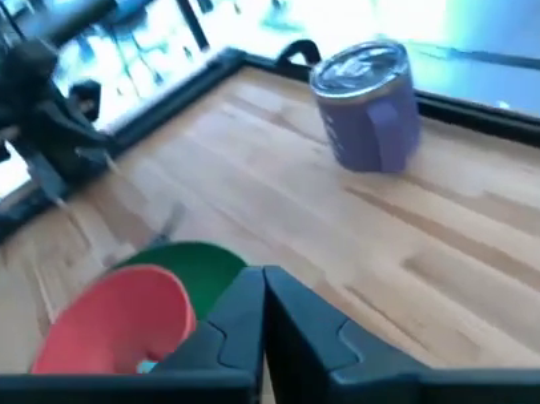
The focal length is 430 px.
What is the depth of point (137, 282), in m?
0.42
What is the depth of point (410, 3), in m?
2.59
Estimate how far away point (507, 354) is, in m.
0.31
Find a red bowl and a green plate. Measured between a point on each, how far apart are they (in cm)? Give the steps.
Red bowl: pixel (127, 323), depth ≈ 43.6 cm
Green plate: pixel (206, 266), depth ≈ 46.1 cm
Difference in the image plane ≈ 9.7 cm
Depth difference = 46.1 - 43.6 = 2.5 cm
Total distance = √(difference in the image plane² + depth difference²) = √(9.7² + 2.5²) = 10.0 cm
